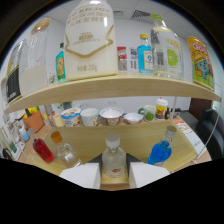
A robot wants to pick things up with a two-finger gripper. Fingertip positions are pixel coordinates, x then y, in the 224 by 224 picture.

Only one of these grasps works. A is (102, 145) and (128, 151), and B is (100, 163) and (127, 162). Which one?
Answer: A

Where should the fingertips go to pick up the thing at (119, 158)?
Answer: [[99, 155], [129, 152]]

